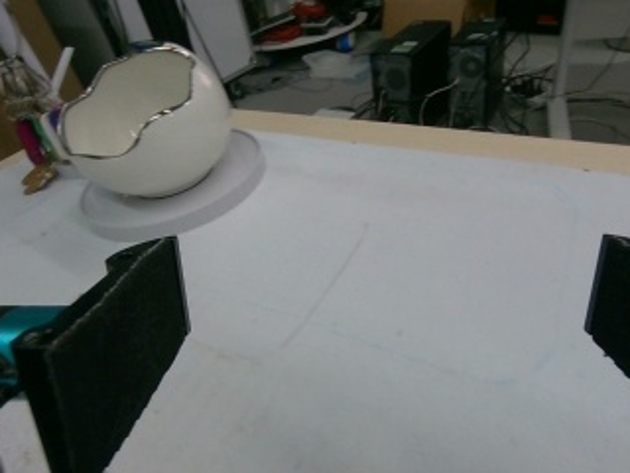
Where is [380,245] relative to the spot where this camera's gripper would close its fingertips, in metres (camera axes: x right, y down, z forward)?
(0.030, 0.000, 0.179)

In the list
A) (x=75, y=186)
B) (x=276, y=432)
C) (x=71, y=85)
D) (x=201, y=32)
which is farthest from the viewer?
(x=201, y=32)

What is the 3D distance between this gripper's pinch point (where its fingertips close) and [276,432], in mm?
131

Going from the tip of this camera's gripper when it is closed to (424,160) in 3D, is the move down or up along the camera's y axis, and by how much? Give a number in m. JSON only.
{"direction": "up", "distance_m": 0.071}

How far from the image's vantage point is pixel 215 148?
35.7cm

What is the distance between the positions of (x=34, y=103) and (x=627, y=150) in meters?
0.535

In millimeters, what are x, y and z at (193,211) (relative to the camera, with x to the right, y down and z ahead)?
(-95, -19, 344)

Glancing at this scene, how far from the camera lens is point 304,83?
244.4 cm

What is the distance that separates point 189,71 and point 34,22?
170.4cm

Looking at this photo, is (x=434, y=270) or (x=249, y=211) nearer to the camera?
(x=434, y=270)

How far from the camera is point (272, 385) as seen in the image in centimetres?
22.4

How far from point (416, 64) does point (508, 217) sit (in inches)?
53.53

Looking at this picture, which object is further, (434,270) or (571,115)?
(571,115)

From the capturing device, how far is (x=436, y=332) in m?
0.229

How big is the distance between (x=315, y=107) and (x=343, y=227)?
1.959 meters

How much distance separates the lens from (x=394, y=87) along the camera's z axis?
5.055ft

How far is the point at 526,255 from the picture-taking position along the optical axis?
257 mm

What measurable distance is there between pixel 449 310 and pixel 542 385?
0.060m

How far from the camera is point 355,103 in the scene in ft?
6.962

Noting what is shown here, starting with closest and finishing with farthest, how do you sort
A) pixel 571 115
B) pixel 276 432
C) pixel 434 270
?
pixel 276 432
pixel 434 270
pixel 571 115

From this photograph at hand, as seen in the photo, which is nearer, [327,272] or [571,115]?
[327,272]

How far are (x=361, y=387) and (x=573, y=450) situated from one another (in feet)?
0.313

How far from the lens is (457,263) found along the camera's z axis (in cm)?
26.4

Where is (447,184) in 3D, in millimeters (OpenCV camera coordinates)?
(104, -41, 329)

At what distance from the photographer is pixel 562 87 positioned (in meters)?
1.559

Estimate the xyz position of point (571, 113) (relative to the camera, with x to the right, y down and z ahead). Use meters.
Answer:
(1.021, -0.489, 1.630)

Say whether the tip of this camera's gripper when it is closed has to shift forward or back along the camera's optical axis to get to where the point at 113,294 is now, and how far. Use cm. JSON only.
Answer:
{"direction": "back", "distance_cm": 4.2}
